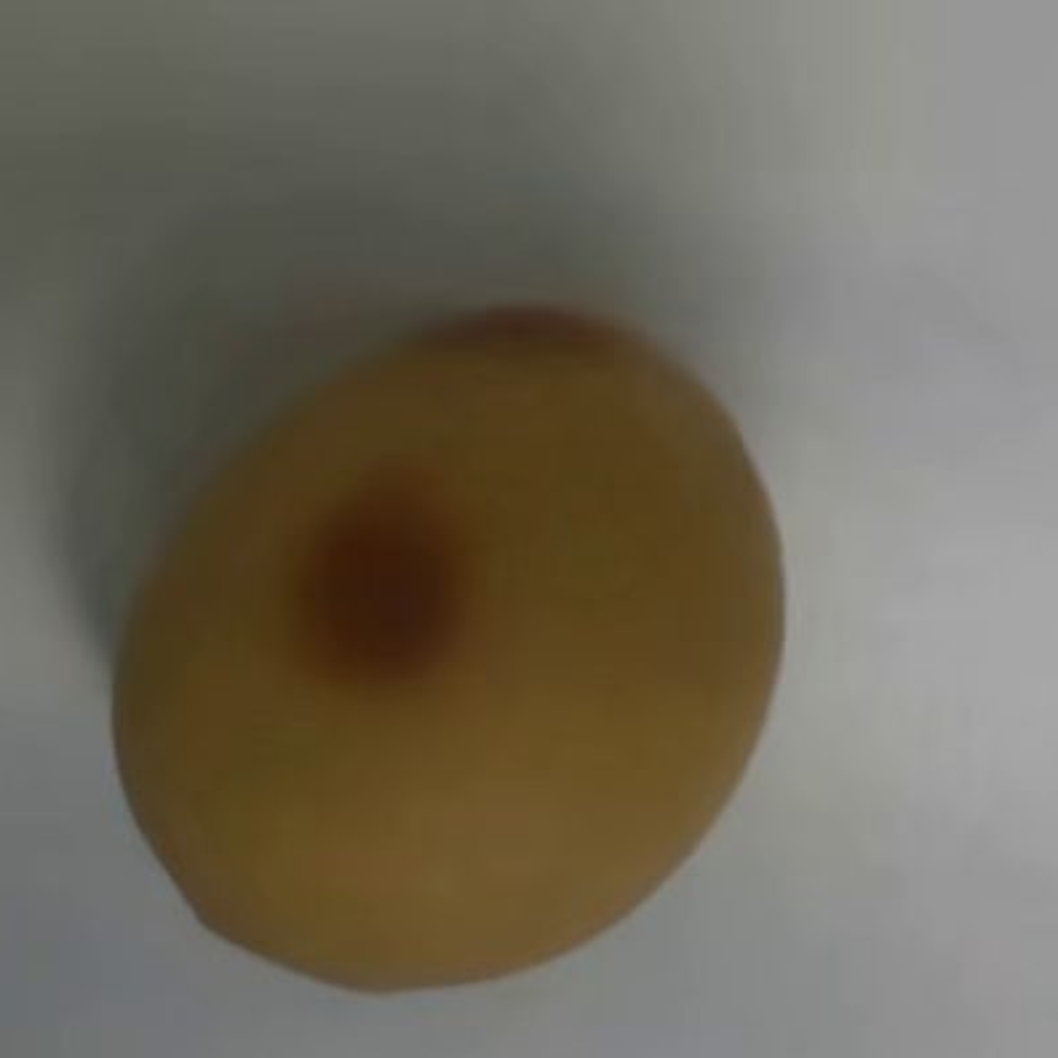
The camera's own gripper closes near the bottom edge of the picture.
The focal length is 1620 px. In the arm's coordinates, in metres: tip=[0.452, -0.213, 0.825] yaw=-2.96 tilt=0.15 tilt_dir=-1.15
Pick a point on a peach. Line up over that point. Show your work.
Peach: pixel (447, 658)
Spot straight below the gripper: (521, 926)
Gap right in the image ≈ -0.007 m
Gap up in the image ≈ 0.024 m
Image right, in the arm's axes = (cos(yaw), sin(yaw)) = (cos(-2.96), sin(-2.96)) = (-0.984, -0.181)
Image up, in the arm's axes = (-sin(yaw), cos(yaw)) = (0.181, -0.984)
Move = gap right * image right + gap up * image up = -0.007 * (-0.984, -0.181) + 0.024 * (0.181, -0.984) = (0.011, -0.022) m
Goal = tip + move = (0.452, -0.213) + (0.011, -0.022) = (0.463, -0.235) m
Length of the move = sqrt(0.011^2 + (-0.022)^2) = 0.025 m
Lined up to begin with (within 0.02 m)? 0.025 >= 0.02, so no
